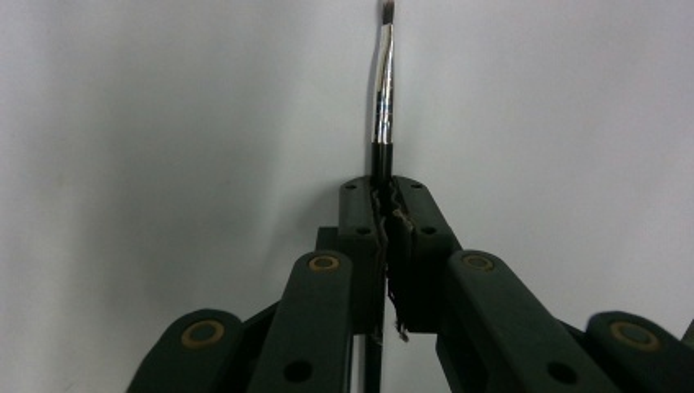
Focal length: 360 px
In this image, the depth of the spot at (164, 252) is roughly 0.106 meters.
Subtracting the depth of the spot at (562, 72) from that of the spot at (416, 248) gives -0.027 meters.
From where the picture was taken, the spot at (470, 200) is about 0.111 meters away.
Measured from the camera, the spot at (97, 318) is 0.110 meters away.
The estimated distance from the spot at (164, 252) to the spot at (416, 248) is 0.076 meters.
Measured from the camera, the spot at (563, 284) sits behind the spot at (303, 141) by 0.022 meters.
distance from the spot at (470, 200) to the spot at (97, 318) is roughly 0.122 meters
